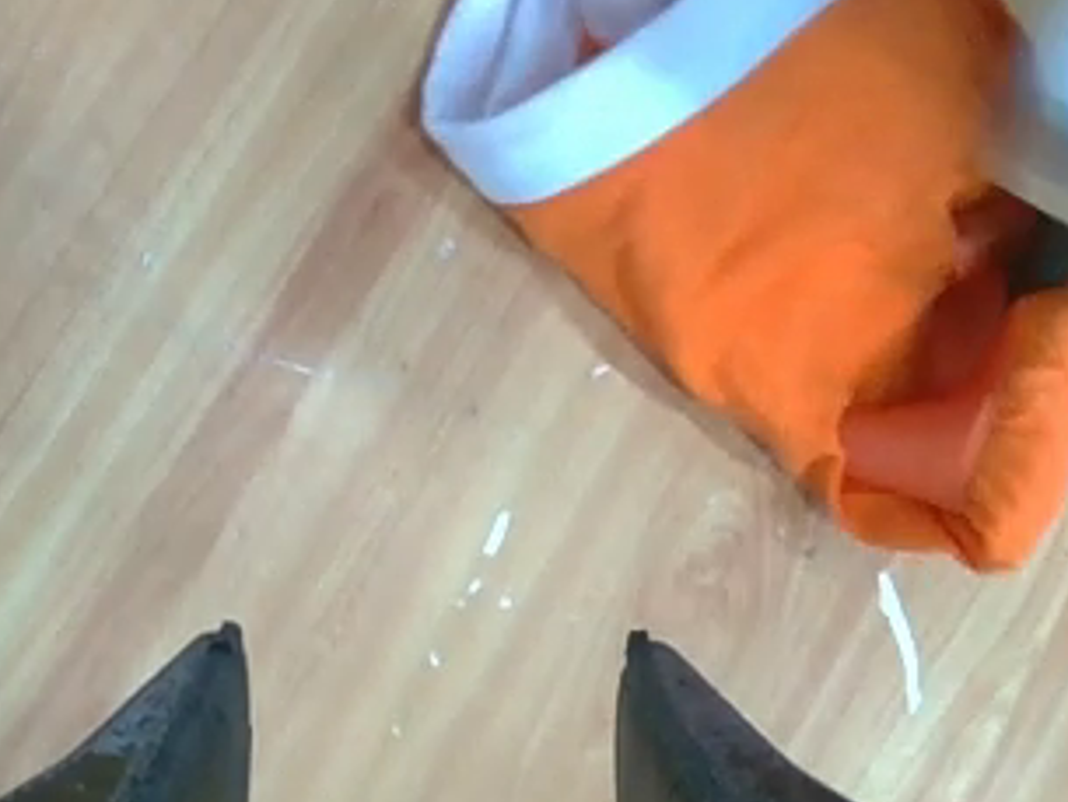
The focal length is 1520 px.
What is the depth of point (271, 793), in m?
0.270
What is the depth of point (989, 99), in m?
0.297
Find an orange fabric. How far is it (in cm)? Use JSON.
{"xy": [786, 246], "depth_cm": 28.7}
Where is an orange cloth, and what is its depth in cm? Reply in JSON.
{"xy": [712, 89], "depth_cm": 26.5}
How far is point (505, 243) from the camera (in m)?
0.285
